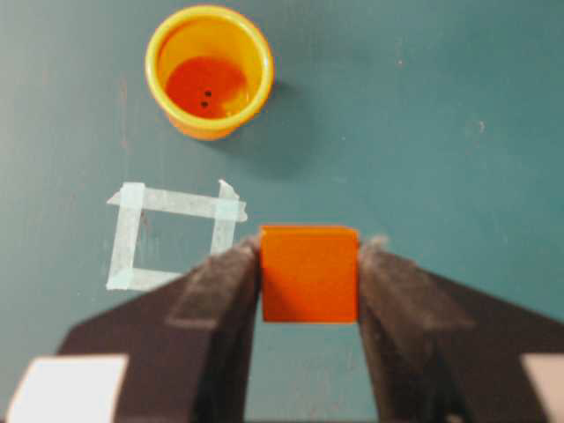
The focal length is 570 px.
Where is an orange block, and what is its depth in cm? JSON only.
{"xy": [308, 262], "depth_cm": 14.6}
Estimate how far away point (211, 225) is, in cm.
31.9
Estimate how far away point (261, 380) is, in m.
0.323
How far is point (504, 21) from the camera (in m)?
0.349
